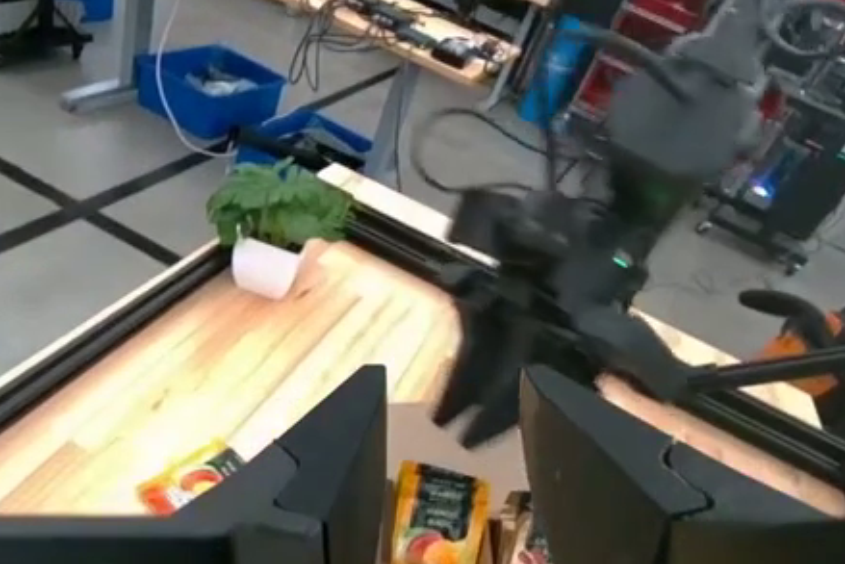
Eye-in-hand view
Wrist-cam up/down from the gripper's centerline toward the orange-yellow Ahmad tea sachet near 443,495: down
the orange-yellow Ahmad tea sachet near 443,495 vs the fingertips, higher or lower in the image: lower
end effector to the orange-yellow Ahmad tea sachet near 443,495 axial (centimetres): 26.0
